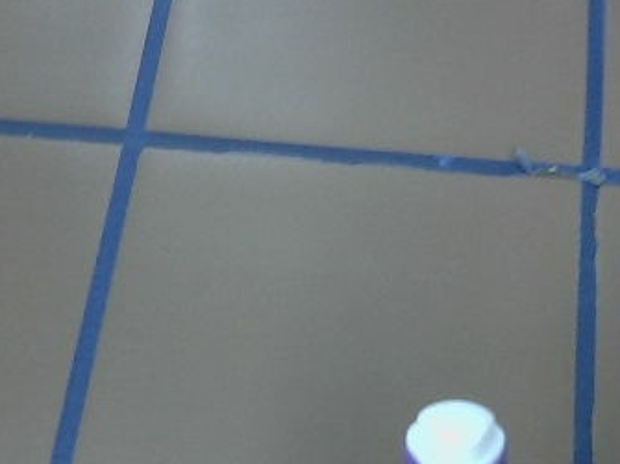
1. So which is further, the surface at (607, 339) or the surface at (315, 26)?
surface at (315, 26)
2. Using depth, how far is the surface at (315, 26) from the surface at (87, 19) (centimeters)? Just the number.
12.8
3. Say the depth of the surface at (63, 440). Measure in centimeters. Just the number.
40.9
4. How far does the surface at (21, 232) sit from the surface at (607, 339) (centimeters)? Just the number.
30.2
5. Estimate how far from the lens the surface at (21, 232) is. Measure in centimeters. Just the number.
45.5
6. Order the surface at (458, 265) and the surface at (87, 19) by distance to the camera: which is closest?
surface at (458, 265)
7. Where along the depth axis is the surface at (611, 161), counting from the camera (centimeters)? Just the number.
45.2
